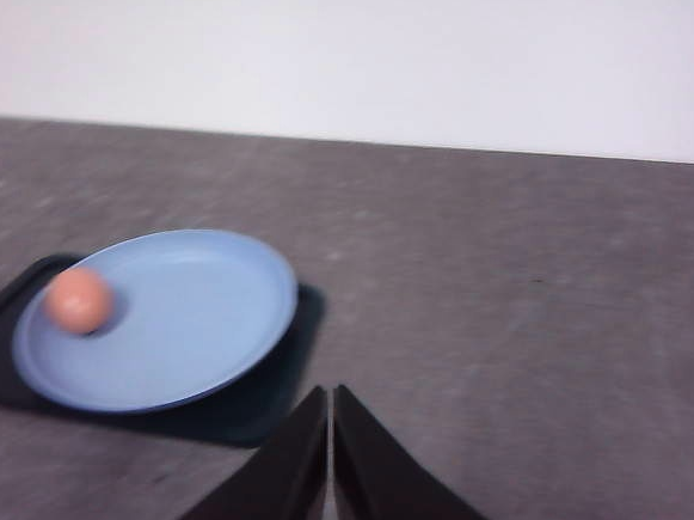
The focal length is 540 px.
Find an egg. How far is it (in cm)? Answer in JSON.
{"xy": [80, 298], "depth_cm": 39.9}
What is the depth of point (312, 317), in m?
0.438
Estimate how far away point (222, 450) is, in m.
0.345
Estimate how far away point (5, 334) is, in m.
0.421
